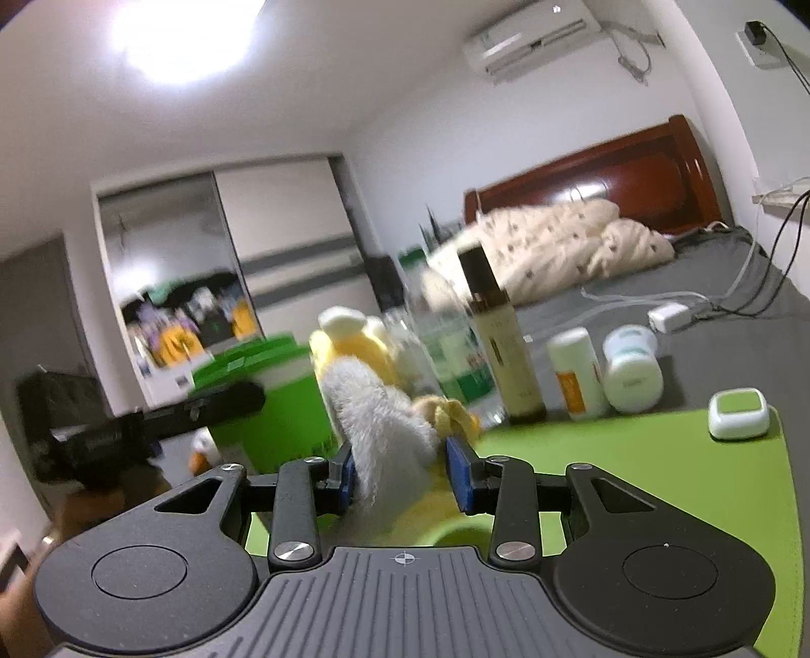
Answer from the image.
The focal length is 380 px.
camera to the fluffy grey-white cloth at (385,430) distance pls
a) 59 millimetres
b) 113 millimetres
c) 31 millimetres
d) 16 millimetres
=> b
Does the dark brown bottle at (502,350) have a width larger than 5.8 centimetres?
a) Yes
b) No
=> b
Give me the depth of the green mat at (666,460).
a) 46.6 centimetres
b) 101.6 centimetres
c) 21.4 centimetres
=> c
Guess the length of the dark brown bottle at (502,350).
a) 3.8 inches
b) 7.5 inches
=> b
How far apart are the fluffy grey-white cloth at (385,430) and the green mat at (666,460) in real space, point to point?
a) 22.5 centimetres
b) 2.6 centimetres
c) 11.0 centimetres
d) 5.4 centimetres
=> a
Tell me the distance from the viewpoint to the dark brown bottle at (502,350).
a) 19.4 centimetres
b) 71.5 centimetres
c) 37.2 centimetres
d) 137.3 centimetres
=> c
